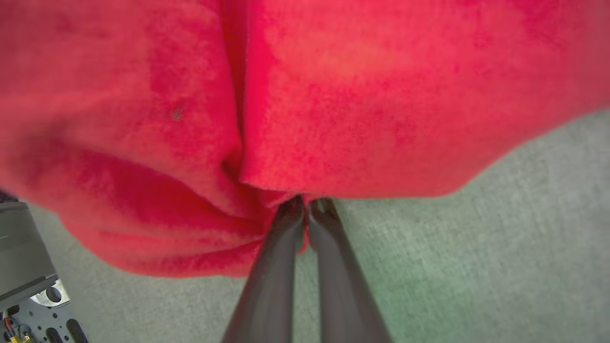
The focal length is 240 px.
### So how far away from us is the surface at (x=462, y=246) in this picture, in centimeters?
8.0

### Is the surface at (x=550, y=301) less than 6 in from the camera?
yes

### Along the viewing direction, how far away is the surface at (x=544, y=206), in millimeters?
76

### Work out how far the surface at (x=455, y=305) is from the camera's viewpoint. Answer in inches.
3.2

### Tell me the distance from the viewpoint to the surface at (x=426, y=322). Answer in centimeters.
8.4

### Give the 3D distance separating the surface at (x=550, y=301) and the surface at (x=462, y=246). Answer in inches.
1.7

